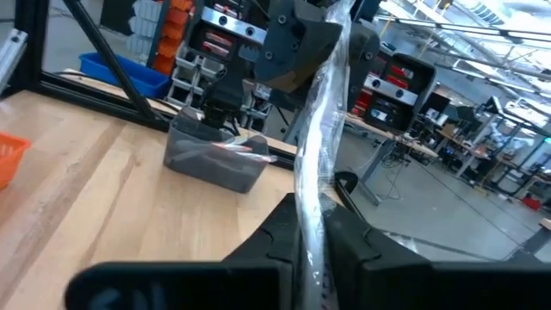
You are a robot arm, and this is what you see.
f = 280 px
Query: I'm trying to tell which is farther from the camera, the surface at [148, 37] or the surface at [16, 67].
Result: The surface at [148, 37].
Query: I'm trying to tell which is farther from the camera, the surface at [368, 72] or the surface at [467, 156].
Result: The surface at [467, 156].
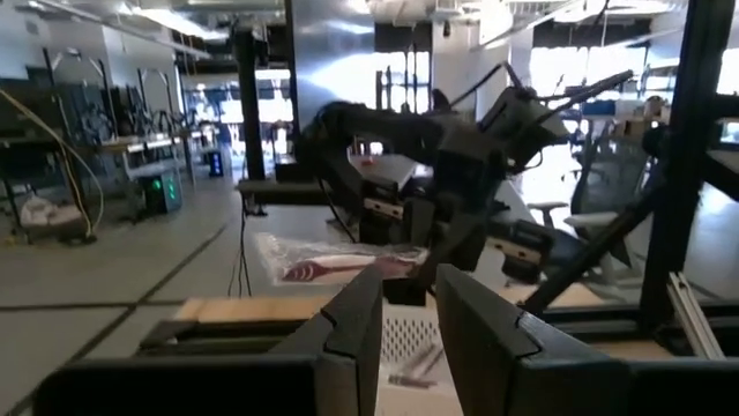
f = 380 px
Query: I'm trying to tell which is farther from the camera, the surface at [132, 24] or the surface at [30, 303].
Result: The surface at [132, 24].
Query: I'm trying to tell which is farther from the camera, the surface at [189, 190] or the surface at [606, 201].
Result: The surface at [189, 190].
